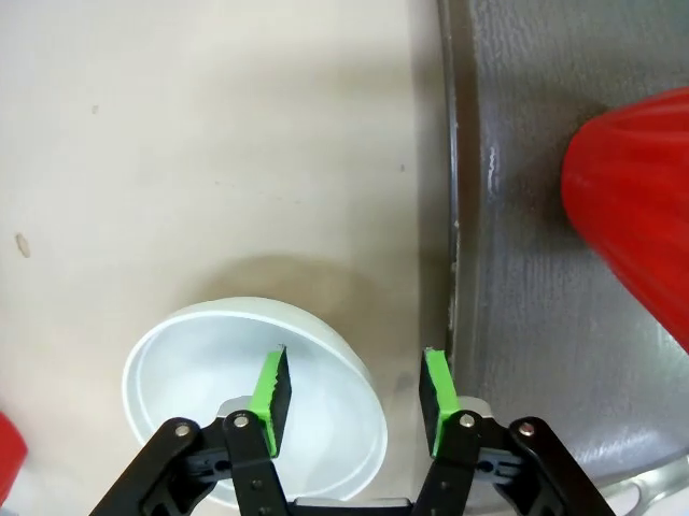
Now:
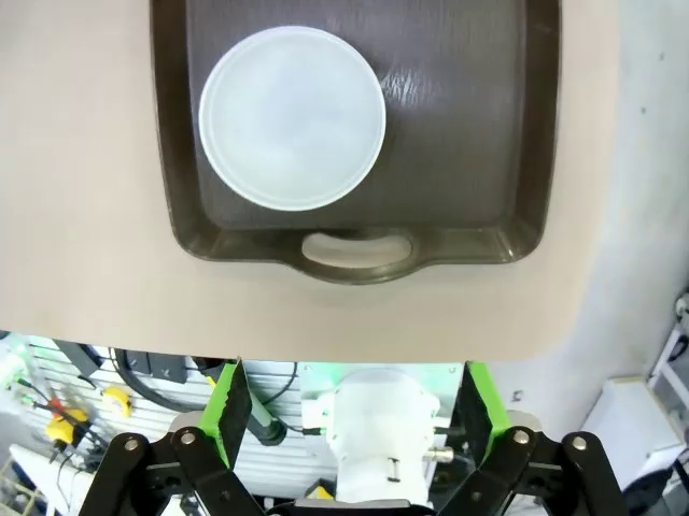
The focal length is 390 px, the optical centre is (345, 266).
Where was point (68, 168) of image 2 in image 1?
hidden
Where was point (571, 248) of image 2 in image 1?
out of view
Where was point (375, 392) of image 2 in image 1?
out of view
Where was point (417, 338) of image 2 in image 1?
out of view
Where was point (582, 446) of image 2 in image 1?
on the gripper
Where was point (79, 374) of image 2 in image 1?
out of view
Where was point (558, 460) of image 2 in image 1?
on the gripper
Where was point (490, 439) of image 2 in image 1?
on the gripper
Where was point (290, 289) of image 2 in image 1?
out of view
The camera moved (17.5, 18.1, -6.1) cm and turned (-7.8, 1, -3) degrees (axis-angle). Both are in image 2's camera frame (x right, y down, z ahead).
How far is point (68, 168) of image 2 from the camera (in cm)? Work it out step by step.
In image 1: hidden, so can't triangulate
Depth ≈ 29.0 cm
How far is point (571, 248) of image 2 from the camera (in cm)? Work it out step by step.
In image 1: out of view, so can't triangulate
Depth ≈ 30.3 cm
